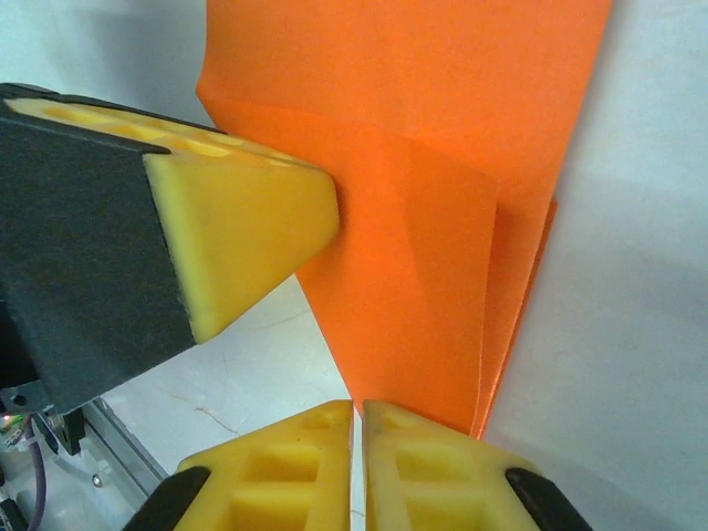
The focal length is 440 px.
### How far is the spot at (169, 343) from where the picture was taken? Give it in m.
Roughly 0.081 metres

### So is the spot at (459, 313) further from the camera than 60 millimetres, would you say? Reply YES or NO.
YES

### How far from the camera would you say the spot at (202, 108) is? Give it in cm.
Roughly 12.7 centimetres

